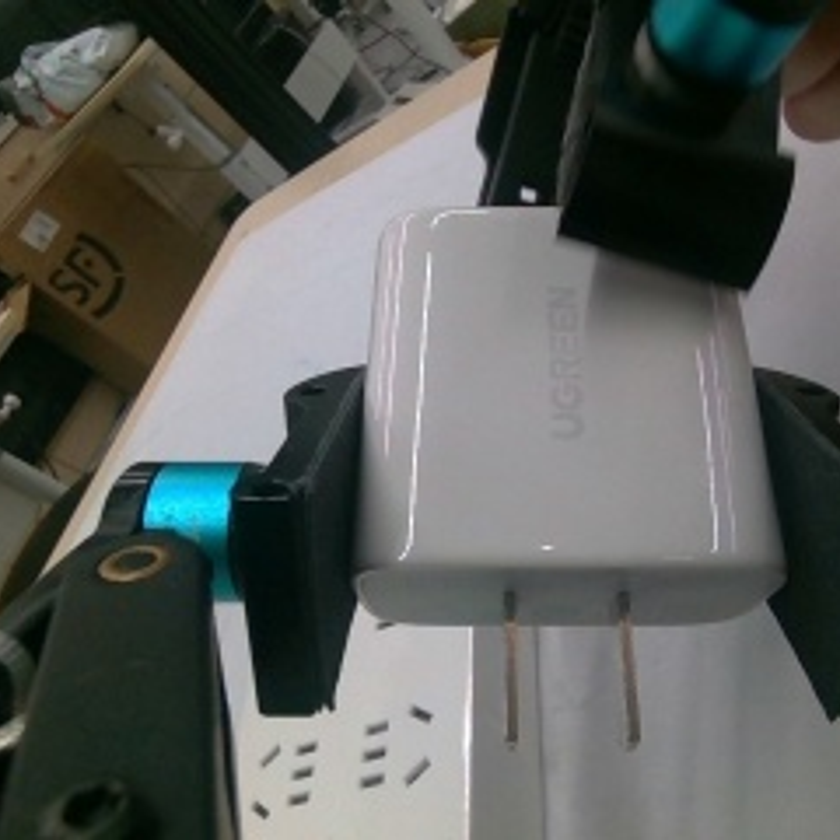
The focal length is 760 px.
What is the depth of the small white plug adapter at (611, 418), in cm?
9.5
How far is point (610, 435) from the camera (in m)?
0.092
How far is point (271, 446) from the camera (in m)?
0.383
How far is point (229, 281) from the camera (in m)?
0.584
